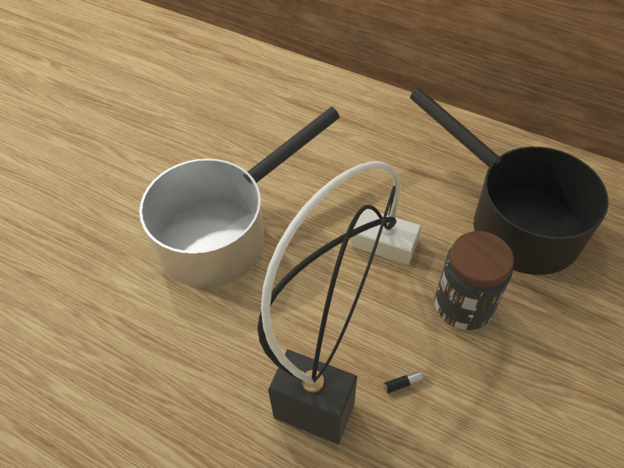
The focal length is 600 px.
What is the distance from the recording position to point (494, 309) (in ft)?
2.643

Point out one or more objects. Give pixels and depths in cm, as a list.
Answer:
- battery (402,381): 77.9 cm
- jar (473,280): 73.6 cm
- pot (214,214): 95.7 cm

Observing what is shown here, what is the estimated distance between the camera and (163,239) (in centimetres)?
93.0

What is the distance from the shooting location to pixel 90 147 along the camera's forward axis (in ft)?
3.455

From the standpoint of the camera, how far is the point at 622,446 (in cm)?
74.0

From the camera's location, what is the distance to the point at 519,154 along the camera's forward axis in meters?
0.913

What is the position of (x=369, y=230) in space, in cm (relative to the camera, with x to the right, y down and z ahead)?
(8.4, -0.5, 89.0)

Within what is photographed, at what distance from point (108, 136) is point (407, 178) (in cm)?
52.9

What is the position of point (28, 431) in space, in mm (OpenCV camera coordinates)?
(-358, 250, 764)

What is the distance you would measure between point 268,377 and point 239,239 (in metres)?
0.188

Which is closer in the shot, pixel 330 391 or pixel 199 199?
pixel 330 391

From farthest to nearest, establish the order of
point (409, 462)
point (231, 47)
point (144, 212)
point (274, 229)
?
point (231, 47) → point (274, 229) → point (144, 212) → point (409, 462)

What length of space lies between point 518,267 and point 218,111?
586mm

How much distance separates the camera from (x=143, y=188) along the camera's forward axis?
99.6 centimetres

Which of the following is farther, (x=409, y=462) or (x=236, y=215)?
(x=236, y=215)

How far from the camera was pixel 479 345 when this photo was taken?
2.698 feet

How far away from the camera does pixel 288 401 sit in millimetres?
691

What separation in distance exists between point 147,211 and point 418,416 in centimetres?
46.9
